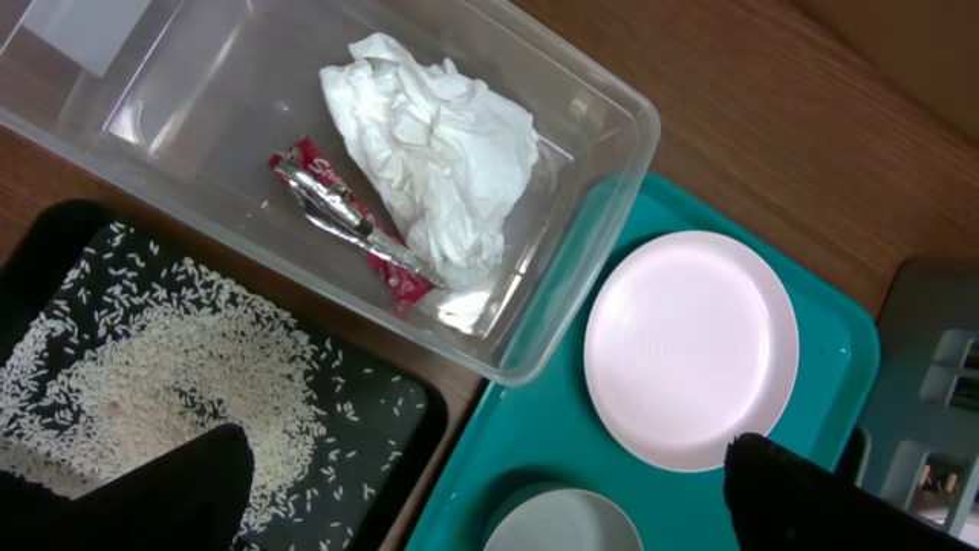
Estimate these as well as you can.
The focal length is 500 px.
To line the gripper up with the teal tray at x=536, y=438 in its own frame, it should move 3.4 cm to the right and 20.4 cm down.
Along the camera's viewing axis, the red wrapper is 34.1 cm out.
